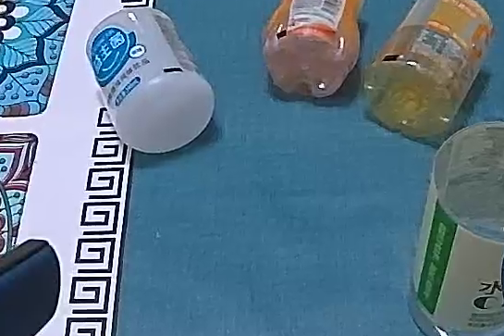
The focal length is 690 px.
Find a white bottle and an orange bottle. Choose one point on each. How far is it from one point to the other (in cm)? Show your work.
White bottle: pixel (152, 80), depth ≈ 36.9 cm
Orange bottle: pixel (313, 39), depth ≈ 40.1 cm
Offset across the image ≈ 9.2 cm
Depth offset = 40.1 - 36.9 = 3.2 cm
Total distance = √(offset across the image² + depth offset²) = √(9.2² + 3.2²) = 9.7 cm
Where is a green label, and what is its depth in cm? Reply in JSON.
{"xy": [439, 260], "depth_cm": 27.8}
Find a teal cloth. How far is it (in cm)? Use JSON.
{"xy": [295, 233], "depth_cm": 36.8}
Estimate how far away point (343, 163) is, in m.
0.40
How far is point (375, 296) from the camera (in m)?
0.34
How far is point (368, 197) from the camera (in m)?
0.39
